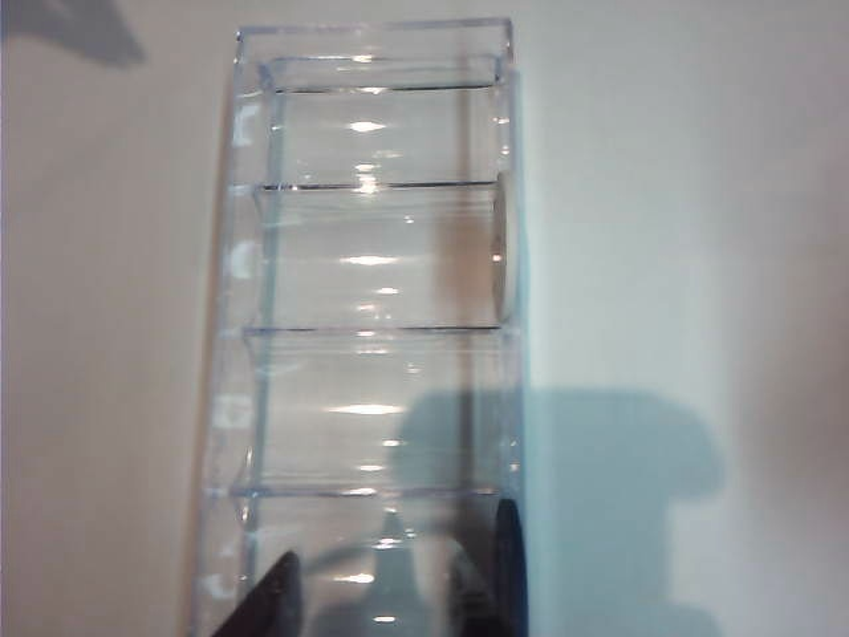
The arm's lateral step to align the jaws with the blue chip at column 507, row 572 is 1.0 inches right.
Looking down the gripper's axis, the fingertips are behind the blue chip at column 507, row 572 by 1.0 inches.
